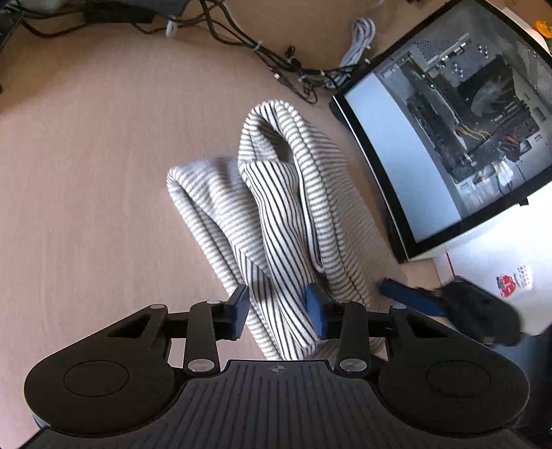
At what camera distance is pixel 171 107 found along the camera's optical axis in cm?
23.0

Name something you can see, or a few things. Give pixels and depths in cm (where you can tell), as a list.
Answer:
- glass side panel [449,138]
- wooden desk [86,173]: 15.0 cm

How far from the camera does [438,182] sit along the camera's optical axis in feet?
1.11

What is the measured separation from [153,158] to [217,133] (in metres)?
0.08

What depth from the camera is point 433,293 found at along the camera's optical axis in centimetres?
18.7

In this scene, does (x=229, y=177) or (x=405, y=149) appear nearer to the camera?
(x=229, y=177)

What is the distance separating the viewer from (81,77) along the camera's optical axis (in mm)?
169

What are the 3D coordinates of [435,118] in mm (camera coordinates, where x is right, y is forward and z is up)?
(275, 361, 192)

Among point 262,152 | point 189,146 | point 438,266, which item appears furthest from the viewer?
point 438,266

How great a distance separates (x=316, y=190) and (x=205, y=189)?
0.251 feet

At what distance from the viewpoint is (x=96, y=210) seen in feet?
0.48

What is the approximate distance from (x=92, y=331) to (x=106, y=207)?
8.6 cm

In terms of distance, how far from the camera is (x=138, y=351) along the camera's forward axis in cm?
6.1

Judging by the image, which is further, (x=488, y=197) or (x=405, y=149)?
(x=405, y=149)

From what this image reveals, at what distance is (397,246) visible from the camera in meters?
0.38

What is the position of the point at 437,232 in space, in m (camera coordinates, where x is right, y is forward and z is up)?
(0.236, 0.330, -0.007)

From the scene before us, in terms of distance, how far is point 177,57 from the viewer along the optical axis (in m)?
0.27

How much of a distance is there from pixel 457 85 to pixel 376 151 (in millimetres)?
199
